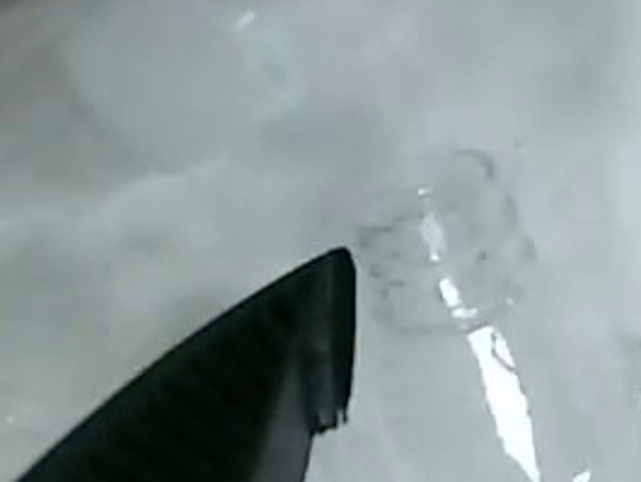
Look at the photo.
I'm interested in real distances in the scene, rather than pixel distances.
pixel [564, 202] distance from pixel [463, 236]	1.5 cm.
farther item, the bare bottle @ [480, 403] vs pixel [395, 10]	The bare bottle @ [480, 403].
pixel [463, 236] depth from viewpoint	15.0 cm.
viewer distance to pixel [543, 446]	16.6 cm.
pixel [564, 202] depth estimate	15.1 cm.
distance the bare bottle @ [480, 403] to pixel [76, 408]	5.7 cm.
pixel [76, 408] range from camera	15.5 cm.
